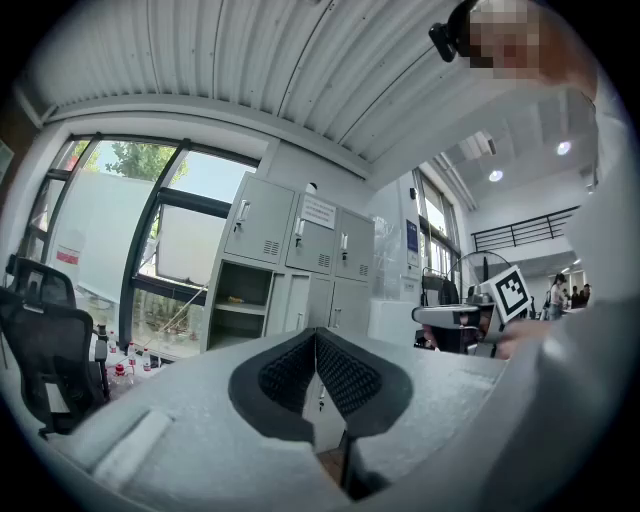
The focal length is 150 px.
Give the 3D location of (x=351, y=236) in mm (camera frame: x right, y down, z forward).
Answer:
(212, -113, 944)

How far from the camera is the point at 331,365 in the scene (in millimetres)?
83

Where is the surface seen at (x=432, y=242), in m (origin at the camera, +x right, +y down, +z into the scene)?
(2.711, -0.276, 3.077)

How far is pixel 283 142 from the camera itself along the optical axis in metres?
1.365

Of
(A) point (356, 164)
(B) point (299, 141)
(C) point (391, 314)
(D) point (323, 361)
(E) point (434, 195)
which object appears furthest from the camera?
(E) point (434, 195)

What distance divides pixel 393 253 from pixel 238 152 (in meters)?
1.952

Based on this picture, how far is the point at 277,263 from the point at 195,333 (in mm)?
1274

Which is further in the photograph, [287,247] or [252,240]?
[287,247]

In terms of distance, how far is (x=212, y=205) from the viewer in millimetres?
1208

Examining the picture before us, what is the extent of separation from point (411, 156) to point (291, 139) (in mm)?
1243

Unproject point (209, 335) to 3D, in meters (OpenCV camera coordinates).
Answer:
(-0.486, 0.365, 0.541)

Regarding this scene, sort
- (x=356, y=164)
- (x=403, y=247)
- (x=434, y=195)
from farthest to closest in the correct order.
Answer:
(x=434, y=195) → (x=403, y=247) → (x=356, y=164)

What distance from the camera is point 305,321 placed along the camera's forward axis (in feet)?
1.636

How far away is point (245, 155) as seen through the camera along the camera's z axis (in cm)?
144.0

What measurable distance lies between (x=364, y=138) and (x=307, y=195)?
1258 millimetres

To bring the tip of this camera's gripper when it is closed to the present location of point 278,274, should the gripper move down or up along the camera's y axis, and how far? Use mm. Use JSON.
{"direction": "down", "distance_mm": 45}

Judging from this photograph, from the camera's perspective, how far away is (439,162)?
337.1 centimetres

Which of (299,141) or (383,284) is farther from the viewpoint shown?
(299,141)

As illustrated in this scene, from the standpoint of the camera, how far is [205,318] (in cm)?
53.5

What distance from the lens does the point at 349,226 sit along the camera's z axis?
3.114ft

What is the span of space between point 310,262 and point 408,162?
1.521 meters

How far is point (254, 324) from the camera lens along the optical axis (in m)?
1.001

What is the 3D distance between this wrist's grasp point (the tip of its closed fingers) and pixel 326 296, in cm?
71.6

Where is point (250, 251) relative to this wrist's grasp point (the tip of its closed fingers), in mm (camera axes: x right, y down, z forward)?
(-325, -66, 561)

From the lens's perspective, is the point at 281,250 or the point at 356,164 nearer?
the point at 281,250

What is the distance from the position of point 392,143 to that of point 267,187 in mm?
1559

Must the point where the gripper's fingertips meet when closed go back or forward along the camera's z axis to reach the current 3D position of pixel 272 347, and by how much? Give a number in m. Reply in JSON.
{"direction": "back", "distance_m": 0.034}
